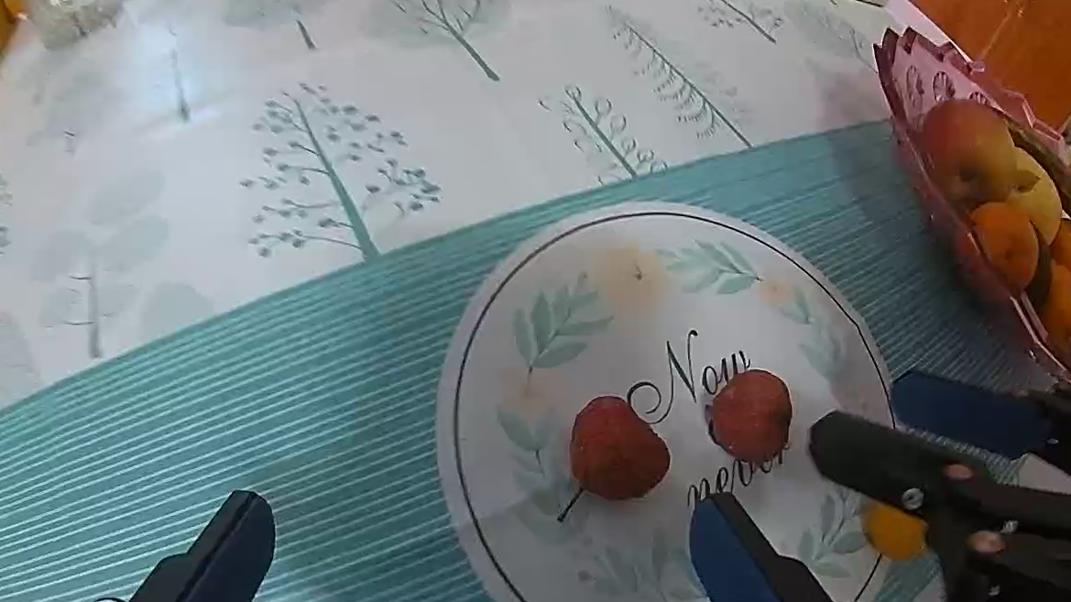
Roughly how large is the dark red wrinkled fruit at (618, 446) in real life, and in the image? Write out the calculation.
Real span: about 2.8 cm
Edge pixels: (579, 485), (645, 422)
Span in the image = sqrt((645 - 579)^2 + (485 - 422)^2) = 91 px
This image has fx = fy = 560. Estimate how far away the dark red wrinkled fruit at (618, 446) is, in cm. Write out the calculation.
Depth = focal length * real span / span in the image = 560 * 2.8 / 91 = 17.2 cm
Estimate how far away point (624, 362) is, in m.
0.205
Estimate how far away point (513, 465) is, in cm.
18.7
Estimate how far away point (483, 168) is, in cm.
24.5
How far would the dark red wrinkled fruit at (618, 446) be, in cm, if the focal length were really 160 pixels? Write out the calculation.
Depth = focal length * real span / span in the image = 160 * 2.8 / 91 = 4.9 cm
